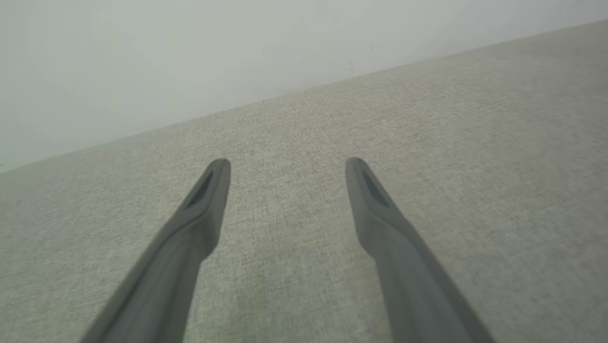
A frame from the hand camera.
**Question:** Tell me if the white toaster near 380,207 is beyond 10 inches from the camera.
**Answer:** not in frame

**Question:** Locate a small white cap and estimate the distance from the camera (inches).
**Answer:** no small white cap visible

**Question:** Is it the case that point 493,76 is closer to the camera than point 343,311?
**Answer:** no

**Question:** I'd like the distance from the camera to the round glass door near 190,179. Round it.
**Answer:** not visible

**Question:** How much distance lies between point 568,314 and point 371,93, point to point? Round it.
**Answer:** about 9 inches

